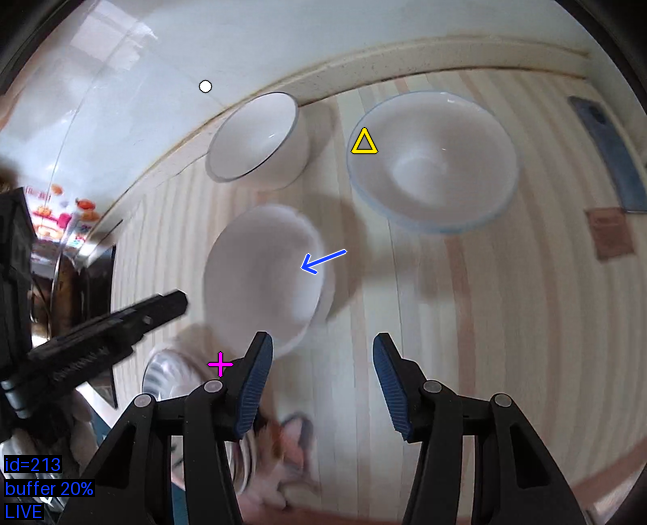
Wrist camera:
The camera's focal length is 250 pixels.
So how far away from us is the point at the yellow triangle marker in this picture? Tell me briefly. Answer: 17.8cm.
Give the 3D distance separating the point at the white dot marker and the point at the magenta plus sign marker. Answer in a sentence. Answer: The distance is about 31.0cm.
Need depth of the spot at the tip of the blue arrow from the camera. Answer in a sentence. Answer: Its depth is about 21.0cm.
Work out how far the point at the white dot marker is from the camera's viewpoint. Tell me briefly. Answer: Maybe 19.7cm.
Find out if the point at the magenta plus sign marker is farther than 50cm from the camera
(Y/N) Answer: N
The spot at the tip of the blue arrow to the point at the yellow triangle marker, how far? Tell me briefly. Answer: About 11.8cm.
